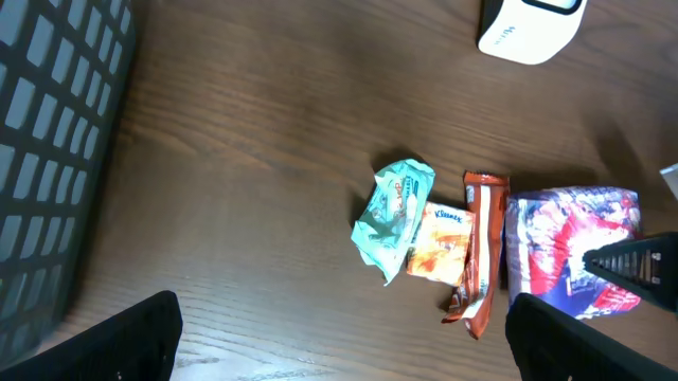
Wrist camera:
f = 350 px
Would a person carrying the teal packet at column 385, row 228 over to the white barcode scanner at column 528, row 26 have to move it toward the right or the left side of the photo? Right
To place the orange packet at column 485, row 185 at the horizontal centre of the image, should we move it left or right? Left
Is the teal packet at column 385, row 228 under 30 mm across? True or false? False
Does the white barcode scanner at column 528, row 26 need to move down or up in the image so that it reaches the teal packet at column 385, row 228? Down
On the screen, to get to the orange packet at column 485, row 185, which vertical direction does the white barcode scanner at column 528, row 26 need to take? Down
